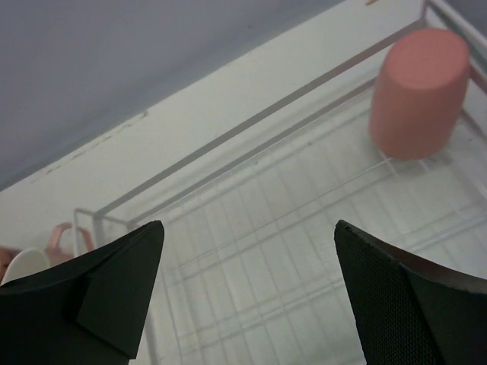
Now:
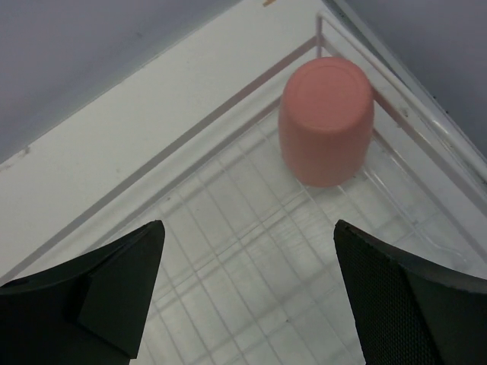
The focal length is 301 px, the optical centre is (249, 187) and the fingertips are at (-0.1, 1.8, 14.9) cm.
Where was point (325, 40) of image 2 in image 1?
[427, 25]
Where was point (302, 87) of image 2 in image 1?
[405, 52]
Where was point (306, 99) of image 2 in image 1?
[407, 61]
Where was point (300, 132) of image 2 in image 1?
[395, 91]
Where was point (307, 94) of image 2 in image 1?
[408, 57]
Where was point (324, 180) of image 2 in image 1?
[408, 151]
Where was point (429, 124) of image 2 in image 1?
out of view
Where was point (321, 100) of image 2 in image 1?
[421, 62]
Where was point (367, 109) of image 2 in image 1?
[464, 70]
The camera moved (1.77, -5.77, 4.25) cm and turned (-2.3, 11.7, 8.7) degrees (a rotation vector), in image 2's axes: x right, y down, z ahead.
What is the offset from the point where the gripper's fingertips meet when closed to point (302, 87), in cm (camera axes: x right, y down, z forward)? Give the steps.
Match in image 1: (405, 52)
Lens distortion: small
Corrected for the turn = (405, 52) rotated by (2.3, -11.7, -8.7) degrees = (315, 31)
Parallax in y = 31 - 87 = -56 px
Pixels from centre = 31 - 187 = -156 px
Depth = (focal length * move down - pixels from centre * move ahead) / parallax = (301 * (-5.77) - (-156) * 4.25) / (-56) = (-1736.77 - (-663)) / (-56) = -1073.77 / (-56) = 19.2 cm
Right of the camera = (x - centre x) * depth / focal length = (302 - 249) * 19.2 / 301 = 3.4 cm
Down from the camera = (y - centre y) * depth / focal length = (87 - 187) * 19.2 / 301 = -6.4 cm
From the fingertips = (right, down, depth) - fingertips = (3.4, -6.4, 19.2) - (-0.1, 1.8, 14.9) = (3.5, -8.2, 4.3) cm
Between the fingers? no
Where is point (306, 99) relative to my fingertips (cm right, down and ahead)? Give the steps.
Match in image 1: (407, 61)
Lens distortion: small
Corrected for the turn = (407, 61) rotated by (2.3, -11.7, -8.7) degrees = (318, 40)
Parallax in y = 40 - 99 = -59 px
Pixels from centre = 40 - 187 = -147 px
Depth = (focal length * move down - pixels from centre * move ahead) / parallax = (301 * (-5.77) - (-147) * 4.25) / (-59) = (-1736.77 - (-624.75)) / (-59) = -1112.02 / (-59) = 18.8 cm
Right of the camera = (x - centre x) * depth / focal length = (306 - 249) * 18.8 / 301 = 3.6 cm
Down from the camera = (y - centre y) * depth / focal length = (99 - 187) * 18.8 / 301 = -5.5 cm
From the fingertips = (right, down, depth) - fingertips = (3.6, -5.5, 18.8) - (-0.1, 1.8, 14.9) = (3.7, -7.3, 3.9) cm
Between the fingers? no
